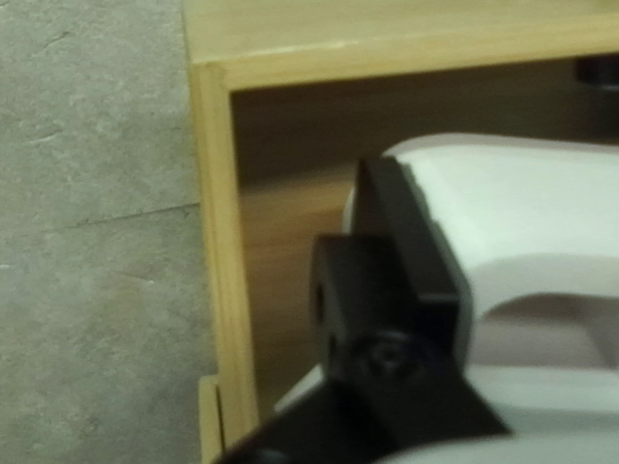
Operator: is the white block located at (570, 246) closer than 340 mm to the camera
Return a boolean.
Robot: True
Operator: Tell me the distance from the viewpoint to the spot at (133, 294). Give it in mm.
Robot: 337
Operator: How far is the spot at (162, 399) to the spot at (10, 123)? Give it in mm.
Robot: 112
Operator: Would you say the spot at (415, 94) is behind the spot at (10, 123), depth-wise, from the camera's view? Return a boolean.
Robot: False
